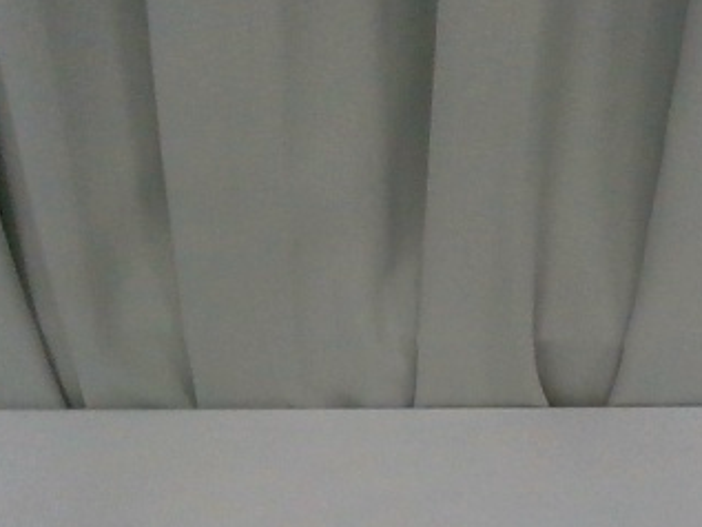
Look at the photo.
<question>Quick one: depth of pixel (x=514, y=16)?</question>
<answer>0.441 m</answer>
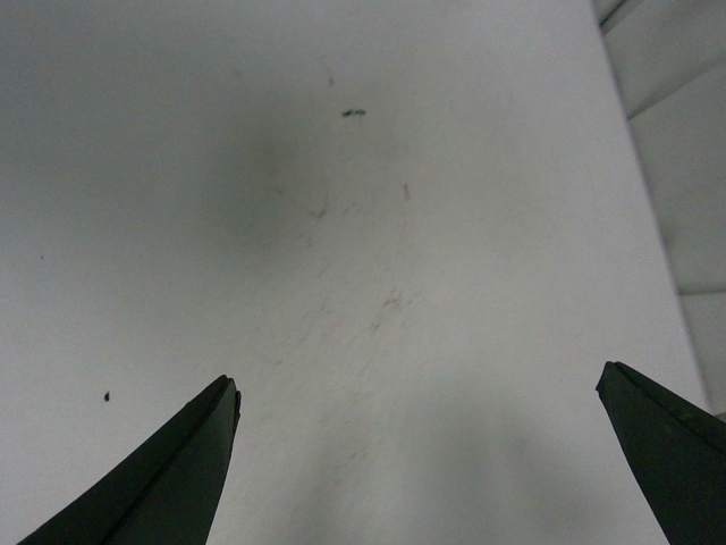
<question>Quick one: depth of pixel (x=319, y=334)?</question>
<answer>0.230 m</answer>
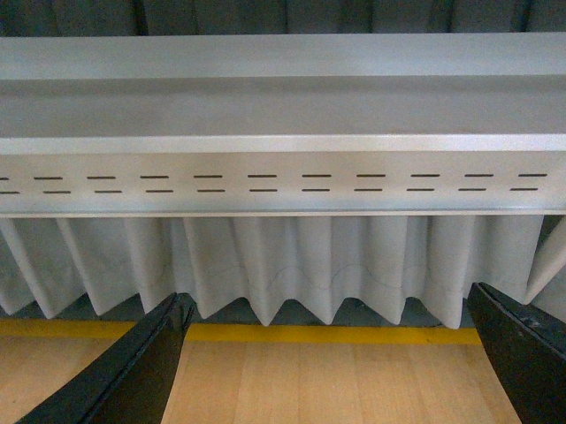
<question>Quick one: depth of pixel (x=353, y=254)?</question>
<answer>0.748 m</answer>
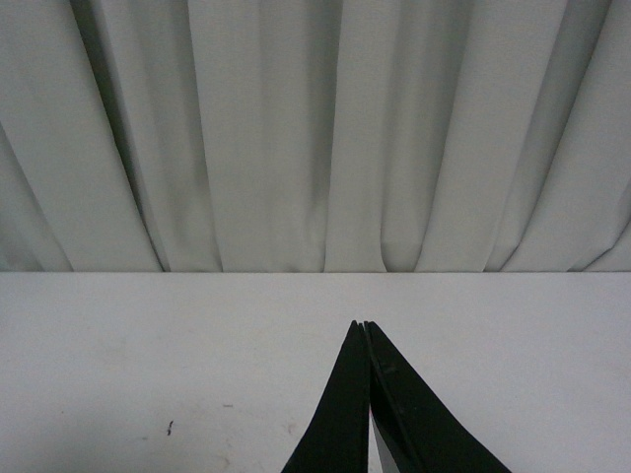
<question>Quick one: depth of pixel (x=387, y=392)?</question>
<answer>0.074 m</answer>
